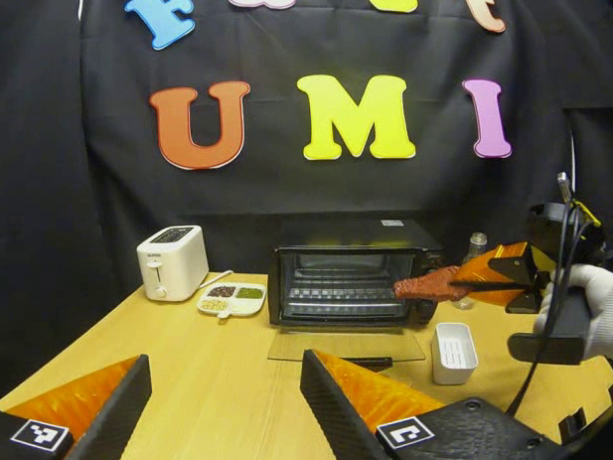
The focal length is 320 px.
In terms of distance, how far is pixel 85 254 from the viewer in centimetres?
81.0

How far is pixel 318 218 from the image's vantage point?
93.7 cm

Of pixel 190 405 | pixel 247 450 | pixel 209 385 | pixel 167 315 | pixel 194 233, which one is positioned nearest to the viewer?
pixel 247 450

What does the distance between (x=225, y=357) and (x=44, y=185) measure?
727 mm

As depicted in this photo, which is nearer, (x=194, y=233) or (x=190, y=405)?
(x=190, y=405)

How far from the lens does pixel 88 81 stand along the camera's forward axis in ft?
2.369

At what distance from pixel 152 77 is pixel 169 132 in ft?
0.753

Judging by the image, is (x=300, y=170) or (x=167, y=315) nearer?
(x=167, y=315)

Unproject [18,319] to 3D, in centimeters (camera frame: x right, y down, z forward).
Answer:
(-78.1, 30.3, 58.0)

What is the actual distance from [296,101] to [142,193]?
573mm

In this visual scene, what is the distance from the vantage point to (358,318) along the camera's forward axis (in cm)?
60.1

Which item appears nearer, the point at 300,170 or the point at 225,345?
the point at 225,345

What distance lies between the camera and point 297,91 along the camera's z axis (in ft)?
2.874

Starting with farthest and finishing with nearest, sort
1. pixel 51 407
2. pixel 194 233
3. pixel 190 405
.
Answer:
pixel 194 233 > pixel 190 405 > pixel 51 407

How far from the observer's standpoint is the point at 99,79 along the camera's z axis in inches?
28.71

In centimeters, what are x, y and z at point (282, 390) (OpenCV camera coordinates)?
(-2.2, 28.3, 43.6)

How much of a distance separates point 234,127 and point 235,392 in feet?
2.588

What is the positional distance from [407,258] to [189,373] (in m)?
0.459

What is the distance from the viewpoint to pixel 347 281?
71.7 centimetres

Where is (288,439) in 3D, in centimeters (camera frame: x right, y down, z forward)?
(-0.2, 31.1, 33.4)

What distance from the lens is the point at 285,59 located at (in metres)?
0.854

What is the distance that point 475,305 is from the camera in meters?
0.668

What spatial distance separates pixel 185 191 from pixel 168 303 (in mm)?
399
